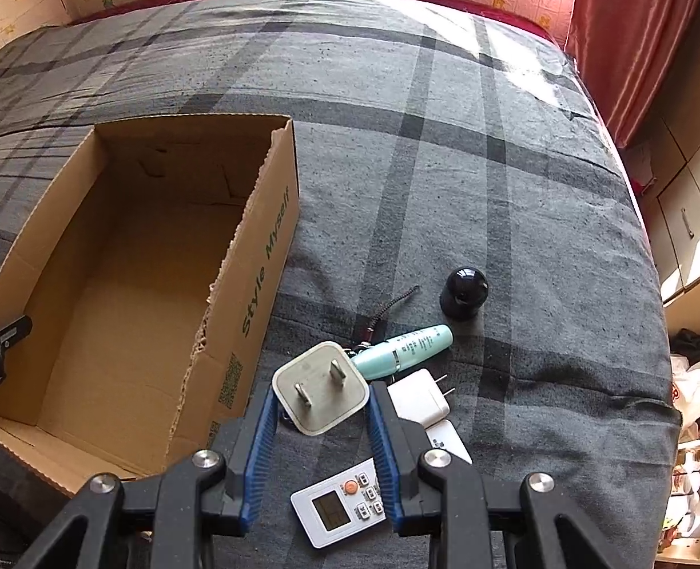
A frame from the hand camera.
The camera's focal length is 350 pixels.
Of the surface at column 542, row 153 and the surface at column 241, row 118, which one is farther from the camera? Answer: The surface at column 542, row 153
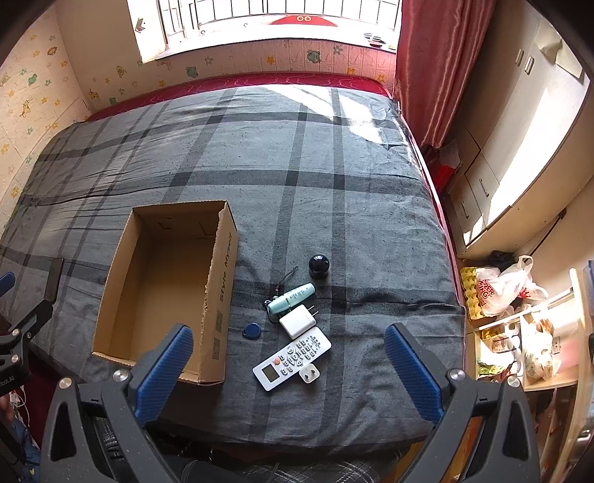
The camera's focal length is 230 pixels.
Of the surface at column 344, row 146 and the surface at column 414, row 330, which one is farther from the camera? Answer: The surface at column 344, row 146
